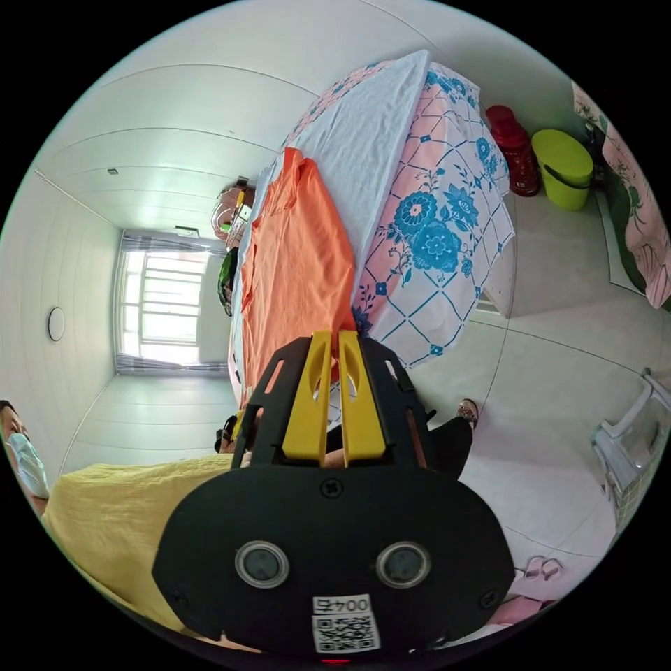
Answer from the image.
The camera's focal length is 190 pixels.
Q1. Give me the direct distance from the point at (174, 317) to the point at (166, 326). In centimetres, please.
A1. 21.9 cm

Q2. Which one is more distant from the lens: the point at (382, 214) or the point at (255, 340)?
A2. the point at (255, 340)

Q3. Distance between the point at (281, 202) and the point at (382, 214) please
In centimetres, please.
A3. 40.0 cm

Q4. Report the depth value at the point at (174, 317). In centimetres, please.
A4. 259.8 cm

Q5. Compute the depth of the point at (380, 402) in camera coordinates. In centimetres, please.
A5. 7.4 cm

Q6. Need to know the nearer one: the point at (166, 326) or the point at (385, 398).
A6. the point at (385, 398)

Q7. Tell me the distance between the camera and the point at (281, 202). In centimetres, please.
A7. 42.4 cm

Q8. How far do you reckon the point at (255, 340) is from the point at (380, 402) in centimetres?
A8. 47.6 cm

